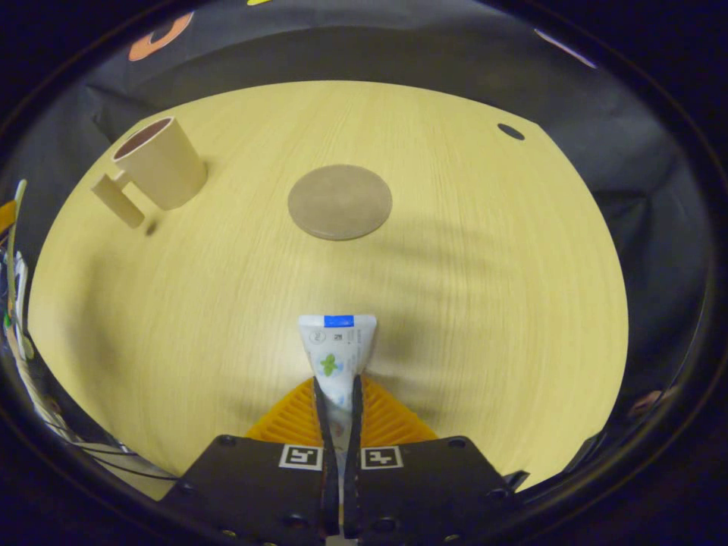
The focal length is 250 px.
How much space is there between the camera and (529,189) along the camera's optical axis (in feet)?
0.739

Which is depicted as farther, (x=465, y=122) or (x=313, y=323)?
(x=465, y=122)

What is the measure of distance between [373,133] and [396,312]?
0.230m

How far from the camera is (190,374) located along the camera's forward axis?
131 mm

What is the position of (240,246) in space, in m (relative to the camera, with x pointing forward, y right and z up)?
(0.176, -0.094, 0.026)

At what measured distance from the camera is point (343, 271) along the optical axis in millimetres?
169

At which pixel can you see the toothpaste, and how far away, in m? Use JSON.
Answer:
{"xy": [337, 348], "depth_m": 0.130}

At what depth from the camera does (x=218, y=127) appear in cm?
27.0

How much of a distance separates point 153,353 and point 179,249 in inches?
4.11

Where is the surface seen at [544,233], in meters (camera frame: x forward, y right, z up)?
(0.198, 0.180, 0.050)

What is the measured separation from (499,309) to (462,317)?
3.2 cm

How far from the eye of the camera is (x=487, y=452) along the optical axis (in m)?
0.117

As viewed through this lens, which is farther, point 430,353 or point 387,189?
point 387,189

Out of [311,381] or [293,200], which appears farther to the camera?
[293,200]

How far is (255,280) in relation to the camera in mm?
164

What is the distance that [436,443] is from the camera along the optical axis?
67mm

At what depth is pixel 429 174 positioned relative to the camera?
0.217m

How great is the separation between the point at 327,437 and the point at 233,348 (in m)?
0.100
